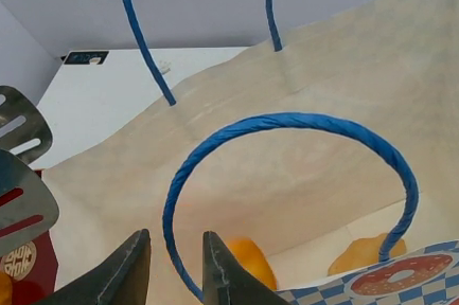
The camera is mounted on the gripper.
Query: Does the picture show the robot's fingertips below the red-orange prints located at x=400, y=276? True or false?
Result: false
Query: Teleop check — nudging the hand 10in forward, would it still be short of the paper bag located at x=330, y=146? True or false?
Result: false
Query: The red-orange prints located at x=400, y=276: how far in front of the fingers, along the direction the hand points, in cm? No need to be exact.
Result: 1cm
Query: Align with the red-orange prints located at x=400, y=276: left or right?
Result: right
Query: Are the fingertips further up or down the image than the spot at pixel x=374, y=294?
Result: up
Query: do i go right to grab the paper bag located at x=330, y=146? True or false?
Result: true
